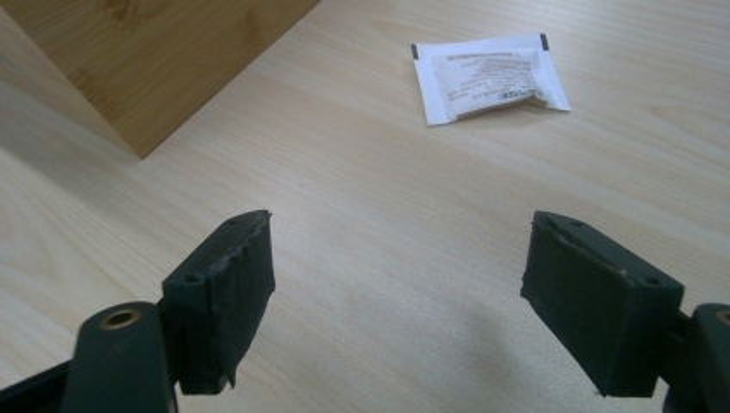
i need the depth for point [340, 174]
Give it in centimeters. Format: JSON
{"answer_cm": 16.0}
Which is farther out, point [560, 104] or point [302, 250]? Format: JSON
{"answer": "point [560, 104]"}
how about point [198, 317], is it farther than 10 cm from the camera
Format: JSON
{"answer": false}
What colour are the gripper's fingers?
The gripper's fingers are black.
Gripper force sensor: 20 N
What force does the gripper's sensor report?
20 N
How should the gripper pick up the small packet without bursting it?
Grip it gently by an edge
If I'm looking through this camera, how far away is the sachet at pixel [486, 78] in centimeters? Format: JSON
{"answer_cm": 17.2}
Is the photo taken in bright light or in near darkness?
Bright light
